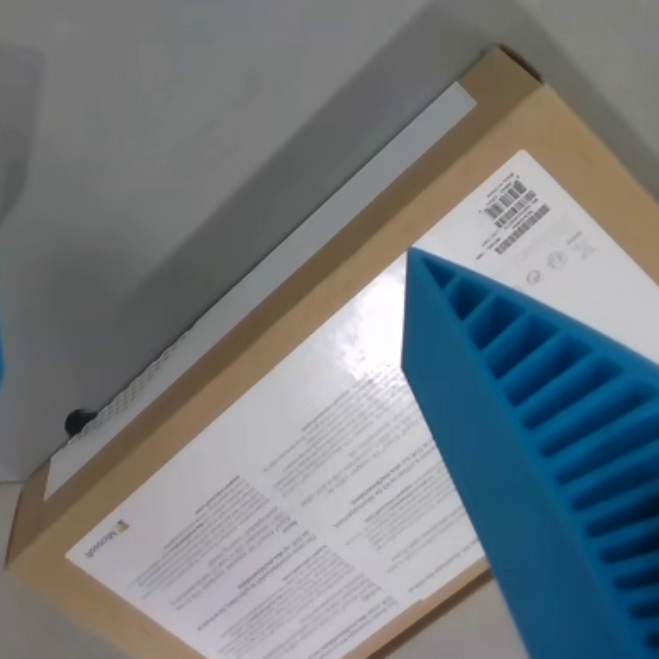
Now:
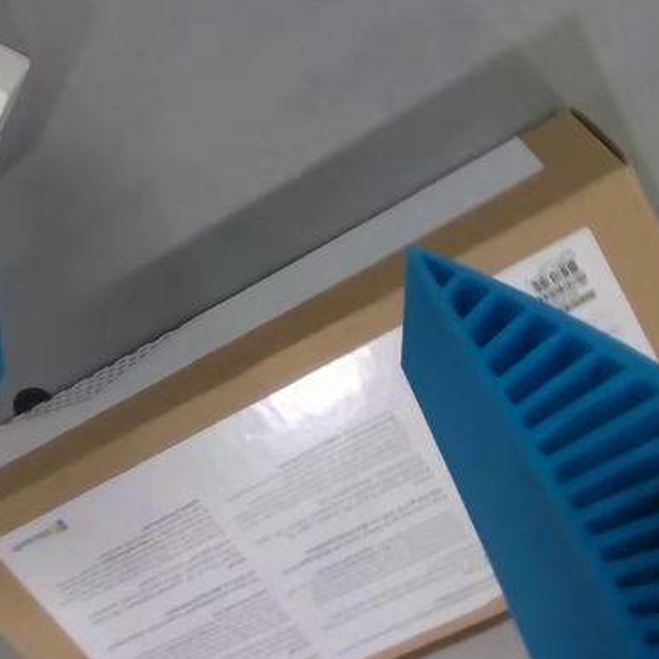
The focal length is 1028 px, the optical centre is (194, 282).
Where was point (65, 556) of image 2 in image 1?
[133, 552]
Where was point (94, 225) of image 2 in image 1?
[93, 249]
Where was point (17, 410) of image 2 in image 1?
[70, 432]
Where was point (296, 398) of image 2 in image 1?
[299, 363]
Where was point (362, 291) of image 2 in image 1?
[338, 253]
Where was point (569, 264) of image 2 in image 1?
[516, 186]
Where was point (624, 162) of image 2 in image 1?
[541, 81]
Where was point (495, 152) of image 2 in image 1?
[438, 99]
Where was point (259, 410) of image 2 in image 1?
[268, 382]
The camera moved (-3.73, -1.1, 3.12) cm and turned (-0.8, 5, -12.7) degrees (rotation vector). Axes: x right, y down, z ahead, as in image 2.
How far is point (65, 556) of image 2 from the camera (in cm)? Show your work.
In image 1: (133, 552)
Lens distortion: small
Without the rotation = (133, 552) rotated by (0.8, -5, 12.7) degrees = (-14, 510)
Parallax in x = -14 - 65 = -79 px
Pixels from centre = -14 - 194 = -208 px
Depth = (focal length * move right - pixels from centre * move ahead) / parallax = (1028 * (-3.73) - (-208) * 3.12) / (-79) = (-3834.44 - (-648.96)) / (-79) = -3185.48 / (-79) = 40.3 cm
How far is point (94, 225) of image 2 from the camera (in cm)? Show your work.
In image 1: (93, 249)
Lens distortion: small
Without the rotation = (93, 249) rotated by (0.8, -5, 12.7) degrees = (14, 203)
Parallax in x = 14 - 94 = -80 px
Pixels from centre = 14 - 194 = -180 px
Depth = (focal length * move right - pixels from centre * move ahead) / parallax = (1028 * (-3.73) - (-180) * 3.12) / (-80) = (-3834.44 - (-561.6)) / (-80) = -3272.84 / (-80) = 40.9 cm
